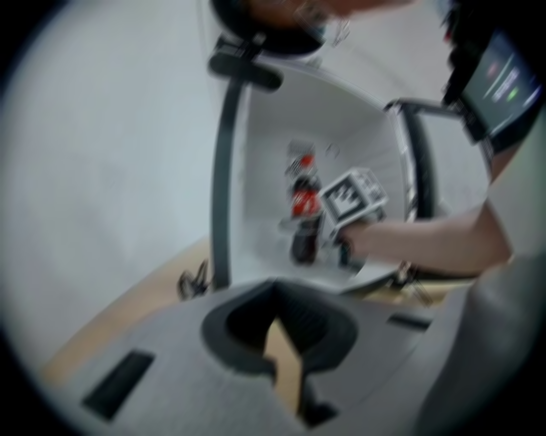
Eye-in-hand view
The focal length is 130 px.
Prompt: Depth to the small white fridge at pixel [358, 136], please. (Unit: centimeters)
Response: 33.3 centimeters

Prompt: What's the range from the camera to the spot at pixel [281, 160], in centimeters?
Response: 36.9 centimeters

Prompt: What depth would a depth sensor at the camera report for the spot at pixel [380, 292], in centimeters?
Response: 21.6 centimeters

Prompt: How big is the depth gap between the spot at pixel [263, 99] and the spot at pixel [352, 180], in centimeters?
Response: 7.5 centimeters

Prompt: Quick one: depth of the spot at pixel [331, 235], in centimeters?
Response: 19.5 centimeters

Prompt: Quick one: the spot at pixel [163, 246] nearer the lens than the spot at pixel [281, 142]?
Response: no

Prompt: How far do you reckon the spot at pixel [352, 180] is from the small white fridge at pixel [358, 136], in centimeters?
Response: 31.8 centimeters

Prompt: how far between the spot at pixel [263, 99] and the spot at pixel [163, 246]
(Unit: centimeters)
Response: 73.8 centimeters

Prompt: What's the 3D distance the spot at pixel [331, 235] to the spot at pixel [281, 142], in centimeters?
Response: 31.9 centimeters

